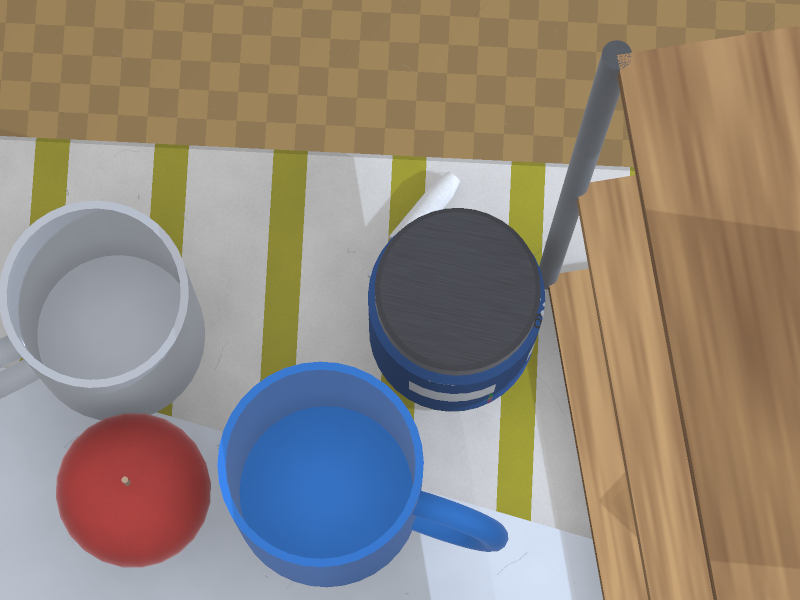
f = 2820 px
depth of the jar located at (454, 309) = 1046 mm
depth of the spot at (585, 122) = 872 mm
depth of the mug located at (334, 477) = 1132 mm
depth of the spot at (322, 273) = 1152 mm
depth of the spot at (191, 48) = 2132 mm
